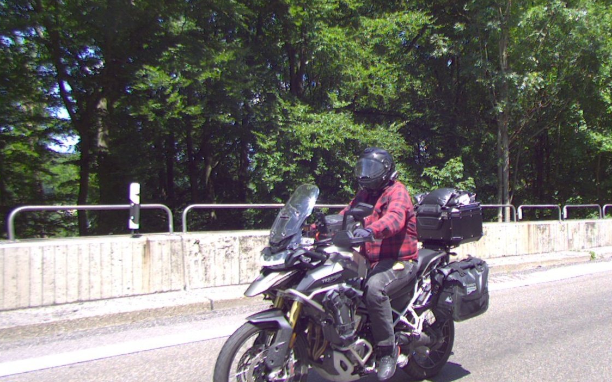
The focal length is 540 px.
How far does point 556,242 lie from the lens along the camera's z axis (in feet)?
41.6

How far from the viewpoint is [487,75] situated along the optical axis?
1747 centimetres

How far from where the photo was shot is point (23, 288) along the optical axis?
20.3 ft

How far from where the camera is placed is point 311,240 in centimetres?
363

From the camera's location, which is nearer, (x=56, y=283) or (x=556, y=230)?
(x=56, y=283)

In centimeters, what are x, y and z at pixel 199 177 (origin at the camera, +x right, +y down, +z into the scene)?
(-462, -60, 2408)

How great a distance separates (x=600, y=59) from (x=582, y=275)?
12891 millimetres

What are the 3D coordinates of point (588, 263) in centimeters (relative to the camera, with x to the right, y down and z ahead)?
(602, 148, 1113)

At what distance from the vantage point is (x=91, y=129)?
17.9m

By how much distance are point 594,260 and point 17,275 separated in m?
11.0

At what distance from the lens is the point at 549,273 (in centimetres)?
985

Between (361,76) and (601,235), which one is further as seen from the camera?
(361,76)

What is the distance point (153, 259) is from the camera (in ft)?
23.2

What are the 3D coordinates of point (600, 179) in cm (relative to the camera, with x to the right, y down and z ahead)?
(1318, -47, 2328)

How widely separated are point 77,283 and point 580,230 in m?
11.8

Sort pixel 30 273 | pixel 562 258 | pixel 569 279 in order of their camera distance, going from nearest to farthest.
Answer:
pixel 30 273 → pixel 569 279 → pixel 562 258

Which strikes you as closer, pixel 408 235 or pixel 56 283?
pixel 408 235

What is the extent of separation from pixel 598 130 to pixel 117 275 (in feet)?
65.3

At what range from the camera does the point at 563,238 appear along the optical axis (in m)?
12.9

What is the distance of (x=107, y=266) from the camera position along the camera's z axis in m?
6.73

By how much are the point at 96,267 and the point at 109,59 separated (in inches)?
313

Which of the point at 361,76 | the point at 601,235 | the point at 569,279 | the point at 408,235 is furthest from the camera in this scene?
the point at 361,76

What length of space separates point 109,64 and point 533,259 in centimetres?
1055
